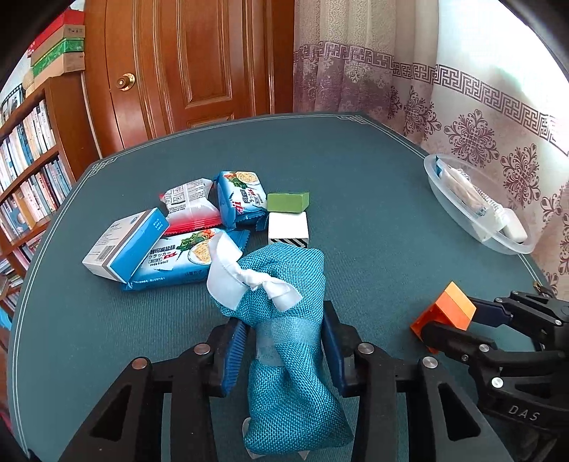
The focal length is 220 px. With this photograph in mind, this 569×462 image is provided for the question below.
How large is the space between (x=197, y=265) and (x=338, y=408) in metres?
0.130

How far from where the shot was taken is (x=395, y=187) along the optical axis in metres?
0.266

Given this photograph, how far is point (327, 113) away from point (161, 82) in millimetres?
624

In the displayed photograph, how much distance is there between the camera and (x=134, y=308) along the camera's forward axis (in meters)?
0.146

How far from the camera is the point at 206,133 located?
1.298 feet

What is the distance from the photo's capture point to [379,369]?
6.4 centimetres

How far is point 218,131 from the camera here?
1.311 ft

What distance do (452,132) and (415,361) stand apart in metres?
0.456

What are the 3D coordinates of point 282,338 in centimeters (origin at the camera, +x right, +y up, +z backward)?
(-0.2, -3.9, -9.0)

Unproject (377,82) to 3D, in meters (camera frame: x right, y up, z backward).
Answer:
(0.254, 0.463, -0.438)

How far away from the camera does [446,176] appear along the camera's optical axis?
0.232 metres

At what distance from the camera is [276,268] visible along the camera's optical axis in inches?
4.09

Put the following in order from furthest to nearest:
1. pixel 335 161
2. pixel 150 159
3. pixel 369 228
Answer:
pixel 150 159
pixel 335 161
pixel 369 228

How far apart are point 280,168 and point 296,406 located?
276 mm

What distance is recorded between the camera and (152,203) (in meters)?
0.239

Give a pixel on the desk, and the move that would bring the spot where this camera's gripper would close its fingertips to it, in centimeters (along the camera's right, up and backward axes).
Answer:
(373, 213), offset (9.6, 7.4, -9.5)

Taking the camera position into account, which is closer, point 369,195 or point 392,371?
point 392,371

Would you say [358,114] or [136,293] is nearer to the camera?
[136,293]
